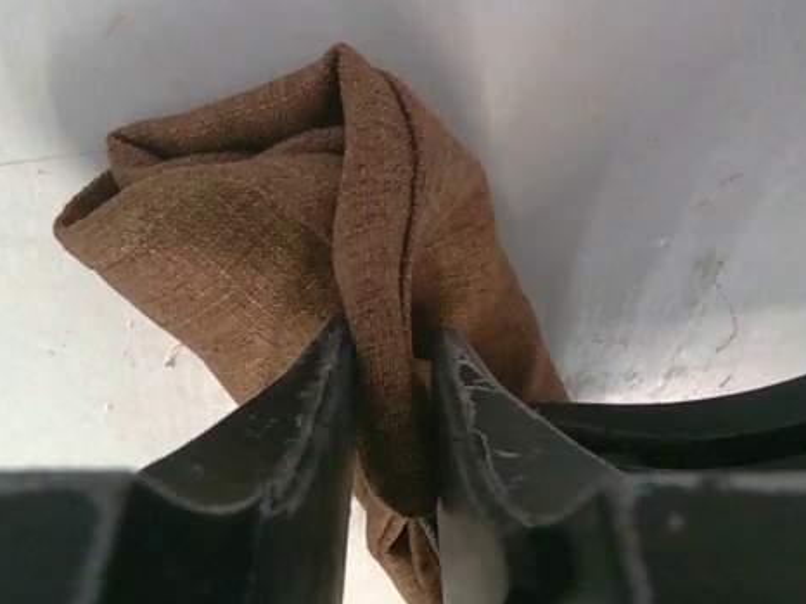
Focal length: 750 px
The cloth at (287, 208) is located 3.3 cm from the end effector's fingertips.
